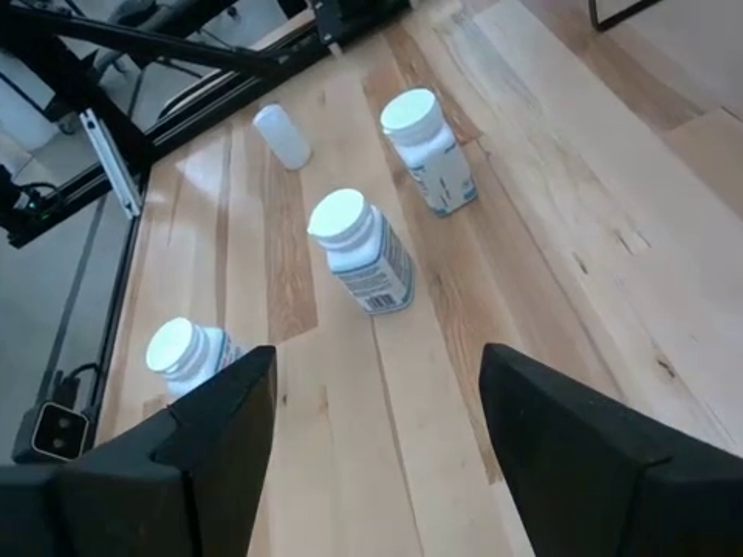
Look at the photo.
<question>Using screen coordinates where y increases downward, is the dy needed to move a cursor from the chunky white bottle at (412, 121) to the small white-capped bottle at (192, 350) negative or positive?</question>
<answer>Positive.</answer>
<question>Which direction, left or right, is a sideways-moving arm going if it passes over the chunky white bottle at (412, 121) before the small white-capped bottle at (192, 350)?</question>
<answer>Left.</answer>
<question>Which way could the chunky white bottle at (412, 121) slide in the image and risk hitting the small white-capped bottle at (192, 350), left or right?</question>
<answer>Left.</answer>
